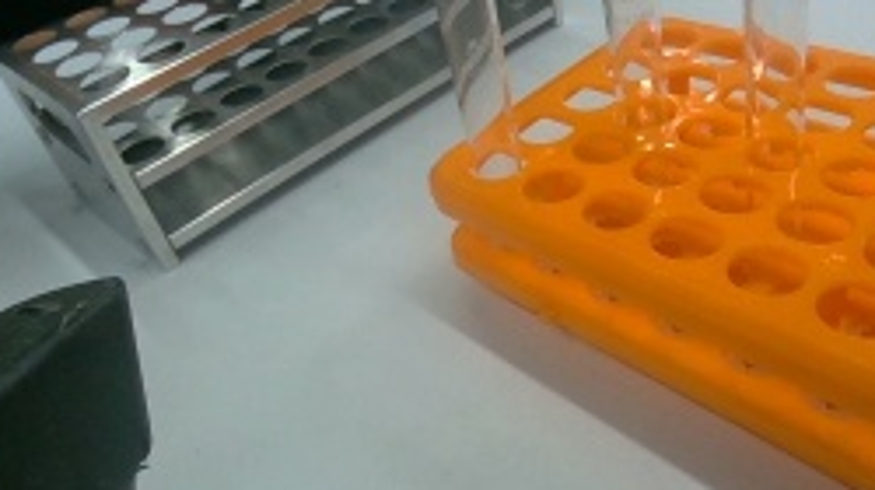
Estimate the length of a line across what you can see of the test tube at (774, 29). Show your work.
Physical size ~ 1.4 cm
Edge pixels: (747, 29), (806, 29)
Size in pixels = 806 - 747 = 59 px
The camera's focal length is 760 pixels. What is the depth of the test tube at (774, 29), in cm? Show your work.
Depth = focal length * physical size / size in pixels = 760 * 1.4 / 59 = 18.0 cm
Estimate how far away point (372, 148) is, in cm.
34.7
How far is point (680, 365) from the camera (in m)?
0.196
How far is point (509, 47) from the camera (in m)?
0.395
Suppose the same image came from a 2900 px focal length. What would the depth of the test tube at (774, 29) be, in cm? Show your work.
Depth = focal length * physical size / size in pixels = 2900 * 1.4 / 59 = 68.8 cm
